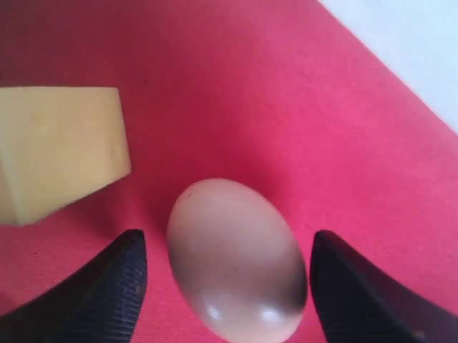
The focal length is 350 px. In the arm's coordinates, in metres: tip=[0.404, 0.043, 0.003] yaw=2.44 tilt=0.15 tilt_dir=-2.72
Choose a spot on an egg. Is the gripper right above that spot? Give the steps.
Egg: pixel (236, 258)
Spot straight below the gripper: (232, 256)
Offset right in the picture ~ -0.001 m
Offset up in the picture ~ 0.010 m
Picture right, in the arm's axes = (cos(yaw), sin(yaw)) = (cos(2.44), sin(2.44)) = (-0.764, 0.645)
Picture up, in the arm's axes = (-sin(yaw), cos(yaw)) = (-0.645, -0.764)
Move = offset right * picture right + offset up * picture up = -0.001 * (-0.764, 0.645) + 0.010 * (-0.645, -0.764) = (-0.006, -0.008) m
New position = tip + move = (0.404, 0.043) + (-0.006, -0.008) = (0.398, 0.035) m
Distance to move = sqrt((-0.006)**2 + (-0.008)**2) = 0.010 m
Lined up (within 0.02 m)? 0.010 < 0.02, so yes
